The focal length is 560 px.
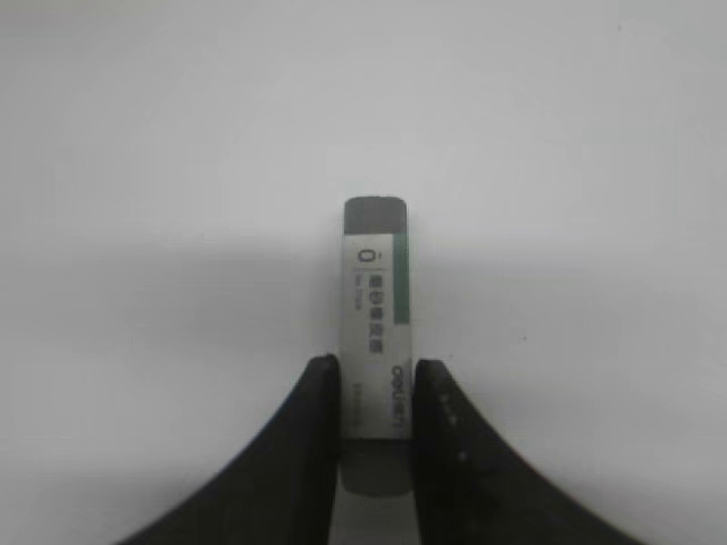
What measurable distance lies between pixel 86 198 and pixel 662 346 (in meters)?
0.170

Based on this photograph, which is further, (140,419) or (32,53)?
(32,53)

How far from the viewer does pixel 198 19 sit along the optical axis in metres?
0.188

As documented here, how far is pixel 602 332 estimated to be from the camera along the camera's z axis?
151 millimetres

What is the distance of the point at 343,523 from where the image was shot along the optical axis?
0.463 feet

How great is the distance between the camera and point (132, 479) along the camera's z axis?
0.148 meters

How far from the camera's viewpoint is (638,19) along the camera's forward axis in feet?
0.577

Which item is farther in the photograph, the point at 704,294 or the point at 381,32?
the point at 381,32

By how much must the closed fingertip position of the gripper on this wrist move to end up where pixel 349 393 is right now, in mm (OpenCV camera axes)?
(-6, -6, -3)

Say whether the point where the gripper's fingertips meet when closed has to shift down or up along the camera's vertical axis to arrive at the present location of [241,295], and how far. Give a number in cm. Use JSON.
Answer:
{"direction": "up", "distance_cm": 2.3}

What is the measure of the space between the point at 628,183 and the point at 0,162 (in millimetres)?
191

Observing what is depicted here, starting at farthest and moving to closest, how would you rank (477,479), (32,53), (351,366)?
(32,53) → (351,366) → (477,479)

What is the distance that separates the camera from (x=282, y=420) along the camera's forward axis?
0.299 feet

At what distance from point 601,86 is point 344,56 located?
8.0cm

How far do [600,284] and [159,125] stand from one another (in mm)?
140

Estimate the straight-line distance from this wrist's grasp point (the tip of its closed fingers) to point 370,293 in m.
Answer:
0.027

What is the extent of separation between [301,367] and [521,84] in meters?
0.108

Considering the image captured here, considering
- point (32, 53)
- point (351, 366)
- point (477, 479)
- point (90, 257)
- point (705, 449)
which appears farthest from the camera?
point (32, 53)

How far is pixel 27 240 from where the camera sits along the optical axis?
0.169 m

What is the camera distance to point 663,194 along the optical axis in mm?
160

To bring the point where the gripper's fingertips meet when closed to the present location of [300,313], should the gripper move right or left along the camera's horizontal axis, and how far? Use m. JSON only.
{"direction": "left", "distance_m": 0.021}

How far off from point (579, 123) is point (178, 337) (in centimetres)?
13.3

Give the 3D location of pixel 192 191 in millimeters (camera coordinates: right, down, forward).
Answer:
(-52, -19, 170)

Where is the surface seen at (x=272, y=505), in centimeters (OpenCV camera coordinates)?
(-1.1, 3.1, 6.8)

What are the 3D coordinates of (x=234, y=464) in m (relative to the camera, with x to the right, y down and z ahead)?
(-0.018, 0.030, 0.079)

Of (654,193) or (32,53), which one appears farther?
(32,53)

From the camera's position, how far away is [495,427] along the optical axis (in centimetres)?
14.7
